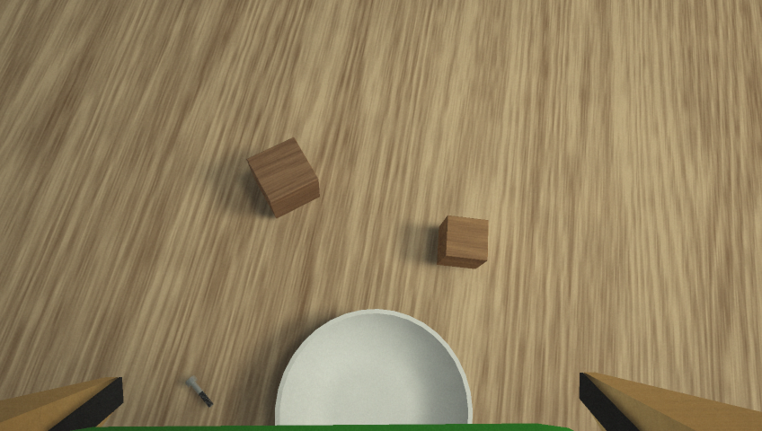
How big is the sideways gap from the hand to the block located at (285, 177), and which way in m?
left by 0.065

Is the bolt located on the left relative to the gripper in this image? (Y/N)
Y.

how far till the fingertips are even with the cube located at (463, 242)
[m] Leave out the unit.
0.234

